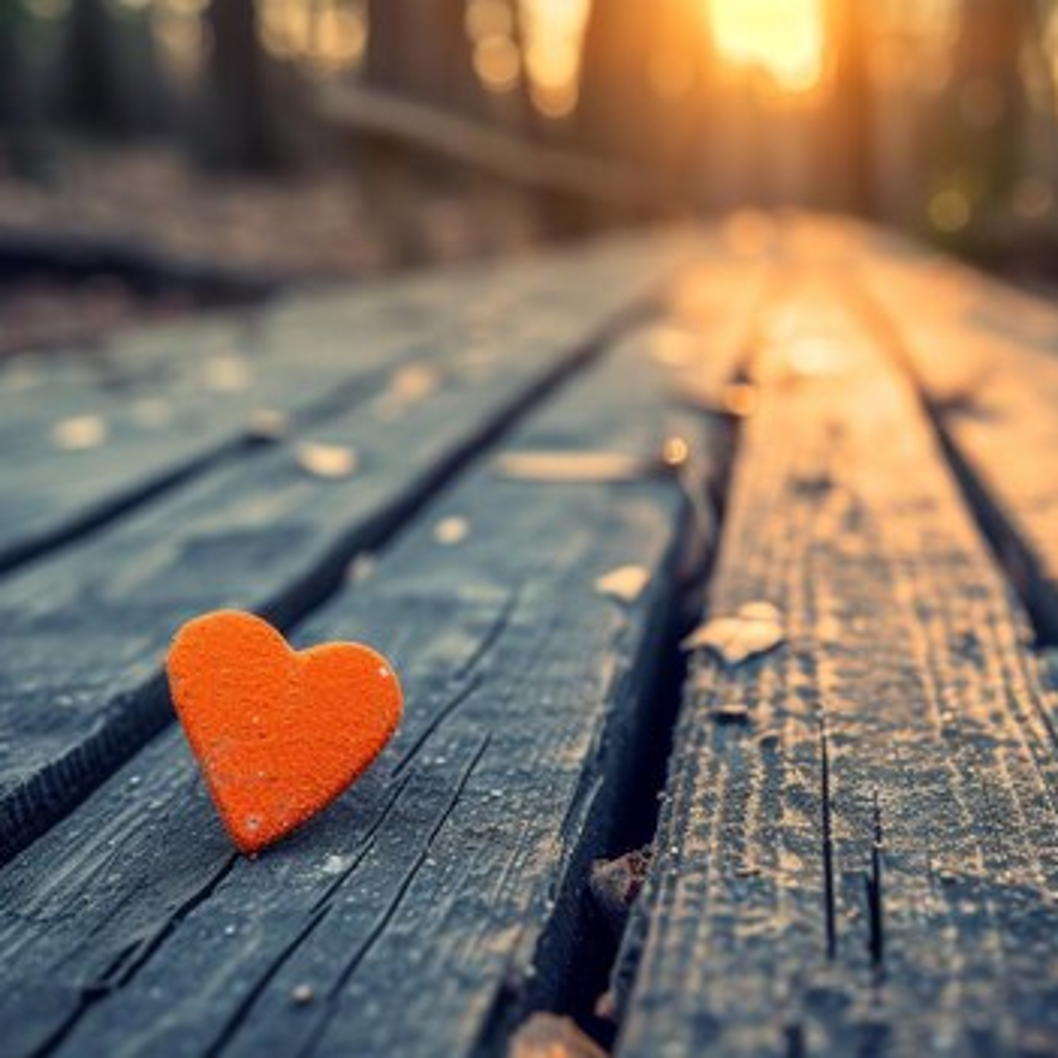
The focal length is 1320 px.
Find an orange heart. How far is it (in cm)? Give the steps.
Position in the image: (278, 718)
Opposite edges: (173, 646), (357, 776)
Apparent size = sqrt((357 - 173)^2 + (776 - 646)^2) = 225 px
True size: about 3.8 cm
Distance from the camera = focal length * true size / apparent size = 1320 * 3.8 / 225 = 22.3 cm
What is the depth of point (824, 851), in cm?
21.5
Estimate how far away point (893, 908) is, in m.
0.201
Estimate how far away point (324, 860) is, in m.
0.217
